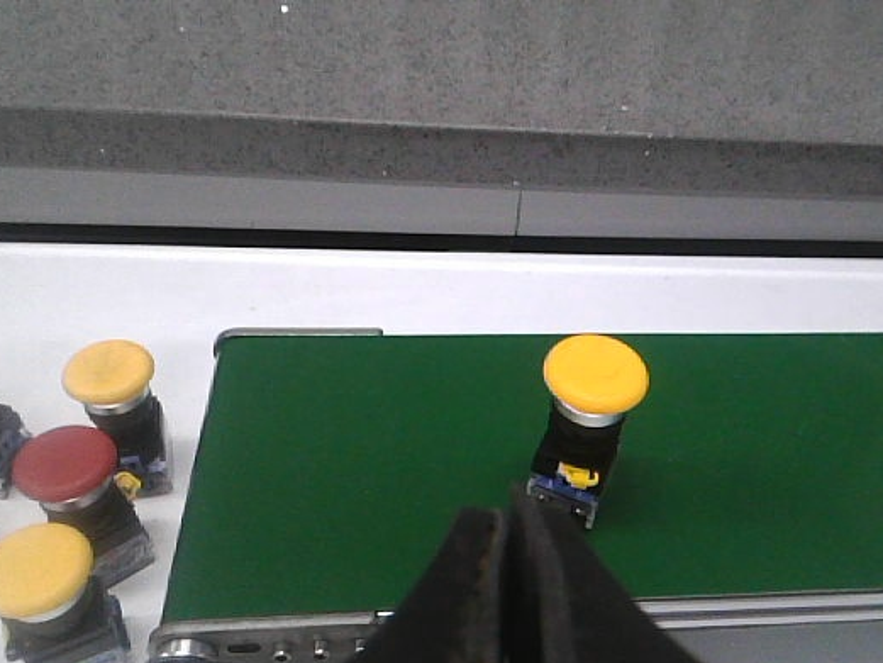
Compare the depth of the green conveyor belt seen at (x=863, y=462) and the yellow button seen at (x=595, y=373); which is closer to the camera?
the yellow button
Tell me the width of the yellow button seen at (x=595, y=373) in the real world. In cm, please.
3.8cm
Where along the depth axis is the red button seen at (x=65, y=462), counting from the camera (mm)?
334mm
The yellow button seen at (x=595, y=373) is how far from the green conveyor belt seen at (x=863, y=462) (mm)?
149mm
